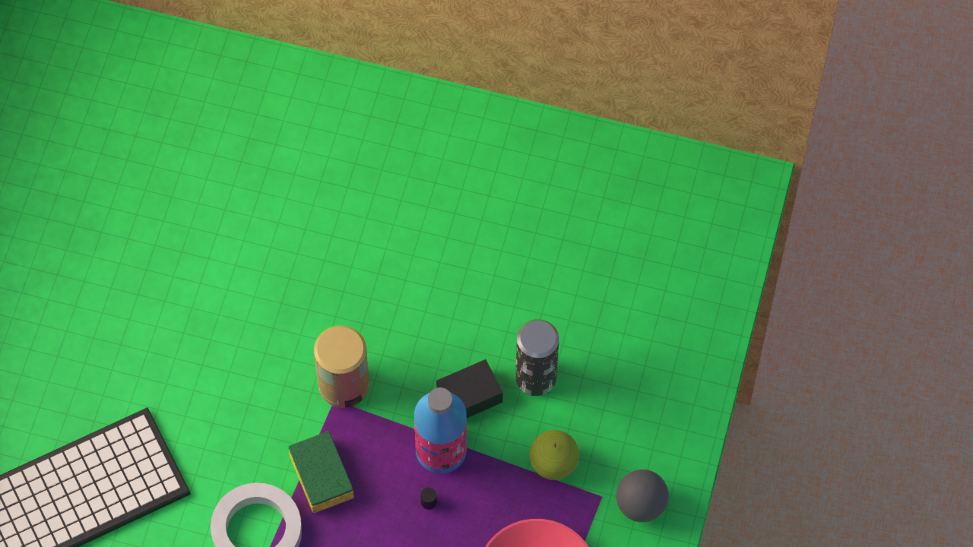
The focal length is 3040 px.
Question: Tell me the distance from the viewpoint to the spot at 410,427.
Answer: 12.8 ft

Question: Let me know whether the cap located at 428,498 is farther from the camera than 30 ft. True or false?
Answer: false

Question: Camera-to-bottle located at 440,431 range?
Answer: 12.3 ft

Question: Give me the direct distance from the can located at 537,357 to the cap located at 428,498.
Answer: 0.7 ft

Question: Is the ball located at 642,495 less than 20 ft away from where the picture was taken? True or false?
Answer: true

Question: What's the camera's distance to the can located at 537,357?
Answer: 12.5 ft

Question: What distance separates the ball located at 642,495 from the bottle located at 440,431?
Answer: 0.9 ft

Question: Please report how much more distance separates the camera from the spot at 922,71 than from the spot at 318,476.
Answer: 4.1 ft

